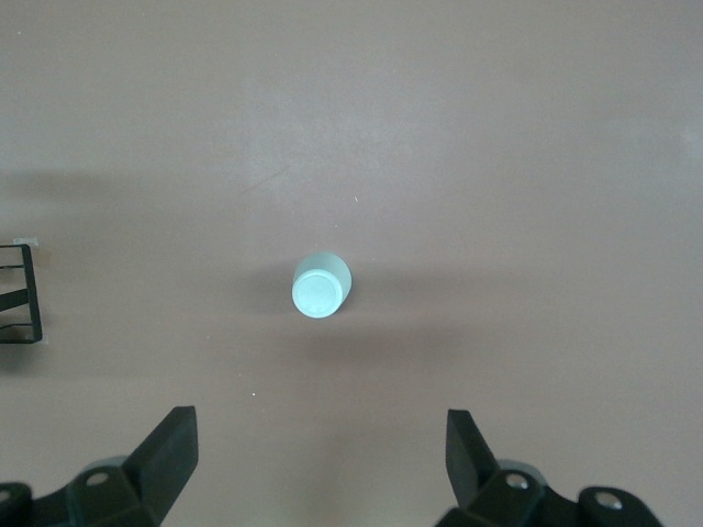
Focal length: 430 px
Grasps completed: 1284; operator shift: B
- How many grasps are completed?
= 1284 grasps
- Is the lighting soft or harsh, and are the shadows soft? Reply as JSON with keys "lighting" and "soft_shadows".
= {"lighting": "soft", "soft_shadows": true}
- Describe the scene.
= A pale blue-green cup sits near the middle of a plain greyish surface. Part of a black frame-like object shows at the left edge, and two dark gripper fingers reach in from the bottom corners.
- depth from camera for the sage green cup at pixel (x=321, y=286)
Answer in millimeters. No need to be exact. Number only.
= 473
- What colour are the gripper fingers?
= Black
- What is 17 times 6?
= 17 times 6 is 102.
